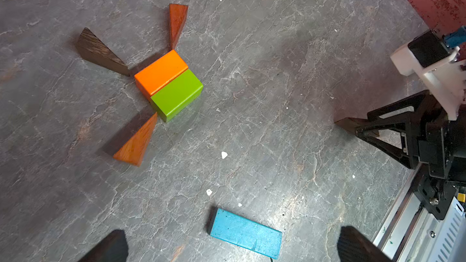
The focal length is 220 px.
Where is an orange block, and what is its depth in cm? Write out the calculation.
Location: (169, 66)
Edge pixels: (140, 89), (179, 56)
Size in the image = √((179 − 140)² + (89 − 56)²) = 51 px
True size ≈ 6.3 cm
Depth = focal length × true size / size in the image = 220 × 6.3 / 51 = 27.2 cm
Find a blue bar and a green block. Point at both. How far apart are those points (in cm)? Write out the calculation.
Blue bar: pixel (234, 229), depth ≈ 25.8 cm
Green block: pixel (171, 98), depth ≈ 26.3 cm
Difference across the image ≈ 16.4 cm
Depth difference = 26.3 − 25.8 = 0.5 cm
Distance = √(difference across the image² + depth difference²) = √(16.4² + 0.5²) = 16.4 cm
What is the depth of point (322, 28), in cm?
42.0
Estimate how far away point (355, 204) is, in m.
0.336
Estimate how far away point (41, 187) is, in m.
0.226
